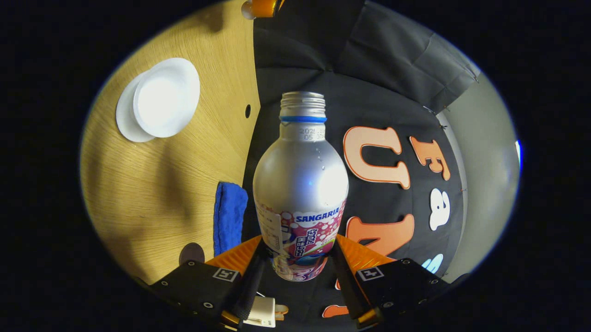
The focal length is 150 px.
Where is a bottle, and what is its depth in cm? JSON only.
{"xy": [300, 180], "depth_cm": 7.4}
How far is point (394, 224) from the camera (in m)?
0.419
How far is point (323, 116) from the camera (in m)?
0.082
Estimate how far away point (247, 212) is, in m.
0.470
